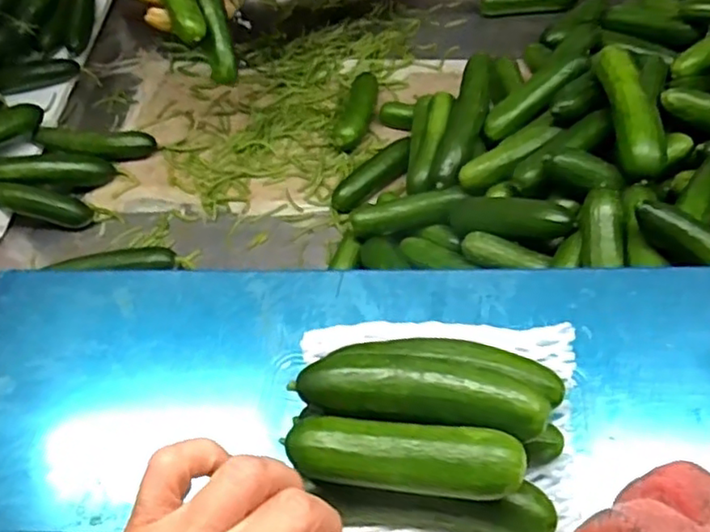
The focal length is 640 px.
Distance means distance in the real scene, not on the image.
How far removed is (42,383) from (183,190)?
1.116 feet

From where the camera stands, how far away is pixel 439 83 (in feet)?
2.49

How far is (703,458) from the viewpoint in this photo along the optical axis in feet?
1.08

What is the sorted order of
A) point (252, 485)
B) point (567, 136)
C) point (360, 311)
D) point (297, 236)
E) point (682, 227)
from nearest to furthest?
1. point (252, 485)
2. point (360, 311)
3. point (682, 227)
4. point (567, 136)
5. point (297, 236)

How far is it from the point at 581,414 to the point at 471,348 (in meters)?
0.08

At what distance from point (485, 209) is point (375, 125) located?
0.23 m

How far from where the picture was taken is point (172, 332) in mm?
405

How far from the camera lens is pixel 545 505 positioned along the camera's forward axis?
28.7cm

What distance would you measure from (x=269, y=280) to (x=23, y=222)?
1.418 ft

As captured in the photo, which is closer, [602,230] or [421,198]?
[602,230]

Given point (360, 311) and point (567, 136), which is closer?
point (360, 311)

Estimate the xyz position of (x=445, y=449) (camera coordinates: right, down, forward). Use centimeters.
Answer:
(3.8, 7.7, 26.9)

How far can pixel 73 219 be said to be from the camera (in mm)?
683

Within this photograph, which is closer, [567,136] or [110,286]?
[110,286]

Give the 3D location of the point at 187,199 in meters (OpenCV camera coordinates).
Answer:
(-0.182, -0.072, 0.691)

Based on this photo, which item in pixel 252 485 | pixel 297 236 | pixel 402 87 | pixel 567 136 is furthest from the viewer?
pixel 402 87

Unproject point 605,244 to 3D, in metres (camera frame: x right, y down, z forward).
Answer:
(0.187, -0.016, 0.475)

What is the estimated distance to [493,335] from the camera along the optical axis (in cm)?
35.1

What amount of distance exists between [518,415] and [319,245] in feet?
1.29

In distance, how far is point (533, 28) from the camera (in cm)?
77.8

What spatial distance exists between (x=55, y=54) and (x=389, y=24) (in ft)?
1.37

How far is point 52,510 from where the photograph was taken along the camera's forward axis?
35.5cm

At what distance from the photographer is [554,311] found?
1.258 ft
